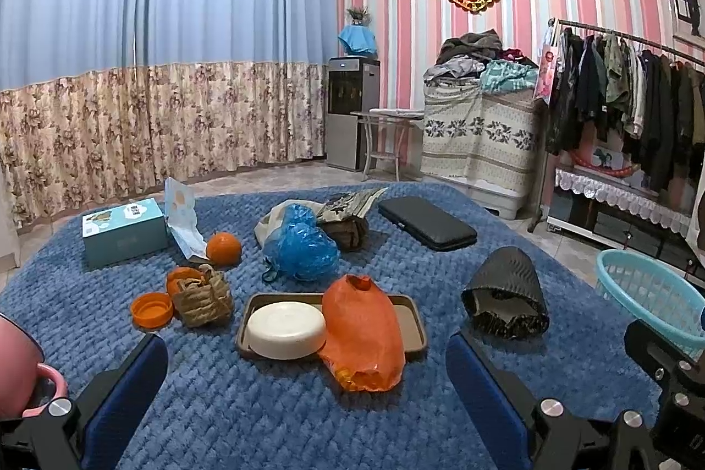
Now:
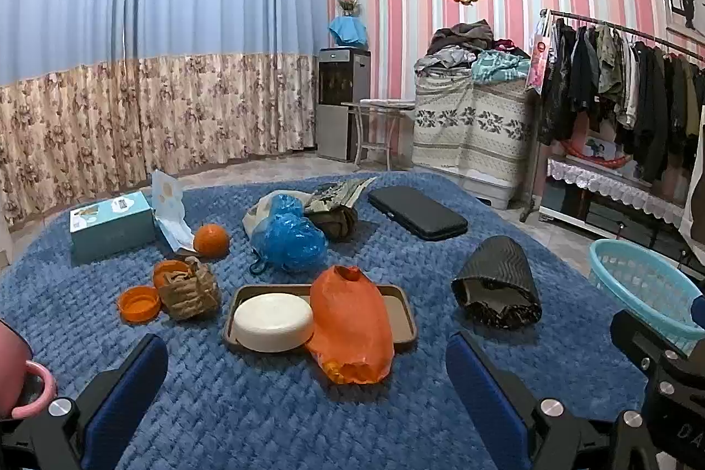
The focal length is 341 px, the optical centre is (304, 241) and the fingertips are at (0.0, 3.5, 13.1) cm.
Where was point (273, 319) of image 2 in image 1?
[285, 327]
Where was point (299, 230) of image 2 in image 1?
[312, 240]
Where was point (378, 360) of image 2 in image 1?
[389, 368]
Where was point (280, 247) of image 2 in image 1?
[292, 256]
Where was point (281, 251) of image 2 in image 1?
[293, 260]
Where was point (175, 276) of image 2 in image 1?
[189, 283]
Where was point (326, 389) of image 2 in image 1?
[338, 397]
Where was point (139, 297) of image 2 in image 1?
[152, 303]
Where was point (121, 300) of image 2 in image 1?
[134, 306]
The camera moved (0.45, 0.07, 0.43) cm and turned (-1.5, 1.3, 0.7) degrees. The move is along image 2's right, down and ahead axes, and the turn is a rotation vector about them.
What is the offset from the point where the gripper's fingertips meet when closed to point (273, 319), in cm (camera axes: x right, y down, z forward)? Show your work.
Match in image 1: (285, 327)
Lens distortion: small
Without the rotation = (285, 327) rotated by (1.5, -1.3, -0.7) degrees = (278, 318)
Shift in x = 278 - 273 = 5 px, too small to triangulate
Depth by eye ~ 24.6 cm
Right of the camera = (x - centre x) * depth / focal length = (273 - 304) * 24.6 / 341 = -2.2 cm
Down from the camera = (y - centre y) * depth / focal length = (319 - 241) * 24.6 / 341 = 5.6 cm
From the fingertips = (right, down, depth) - fingertips = (-2.2, 5.6, 24.6) - (0.0, 3.5, 13.1) = (-2.2, 2.1, 11.5) cm
Would the fingertips close on that exact spot? no
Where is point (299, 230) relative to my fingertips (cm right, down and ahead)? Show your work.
Match in image 1: (312, 240)
Lens distortion: small
Without the rotation = (312, 240) rotated by (1.5, -1.3, -0.7) degrees = (304, 231)
Shift in x = 304 - 299 = 5 px, too small to triangulate
Depth by eye ~ 32.6 cm
Right of the camera = (x - centre x) * depth / focal length = (299 - 304) * 32.6 / 341 = -0.5 cm
Down from the camera = (y - centre y) * depth / focal length = (230 - 241) * 32.6 / 341 = -1.1 cm
From the fingertips = (right, down, depth) - fingertips = (-0.5, -1.1, 32.6) - (0.0, 3.5, 13.1) = (-0.5, -4.6, 19.5) cm
Would the fingertips close on that exact spot? no
